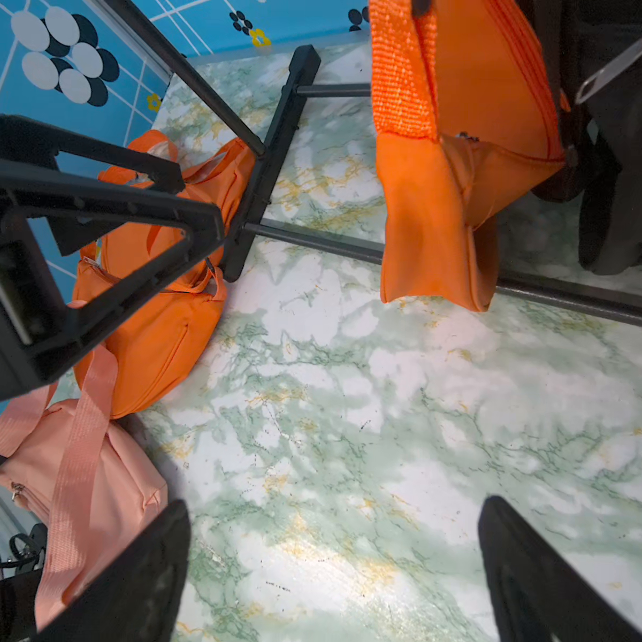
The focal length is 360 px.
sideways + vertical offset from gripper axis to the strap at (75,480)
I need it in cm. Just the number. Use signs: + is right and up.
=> [-28.3, -24.7]
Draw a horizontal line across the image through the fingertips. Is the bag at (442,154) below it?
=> no
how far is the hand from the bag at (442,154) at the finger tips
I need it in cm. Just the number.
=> 15.9
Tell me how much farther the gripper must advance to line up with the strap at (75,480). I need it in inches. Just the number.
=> 8.5
